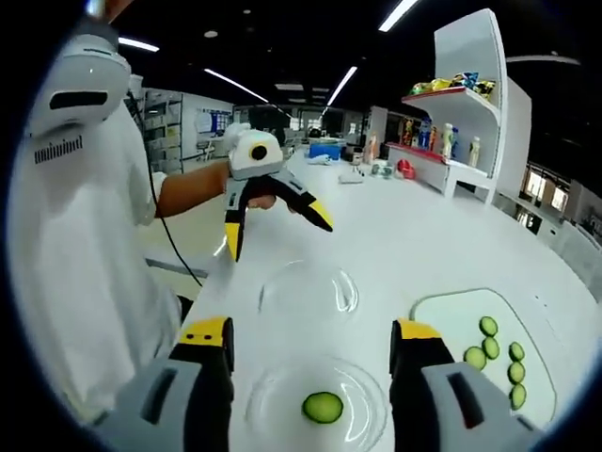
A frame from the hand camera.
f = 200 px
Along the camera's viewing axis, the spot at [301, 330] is 7.0 in out.
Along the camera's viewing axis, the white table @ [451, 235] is 15.4 in out.
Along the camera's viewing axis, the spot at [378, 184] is 29.4 in out.
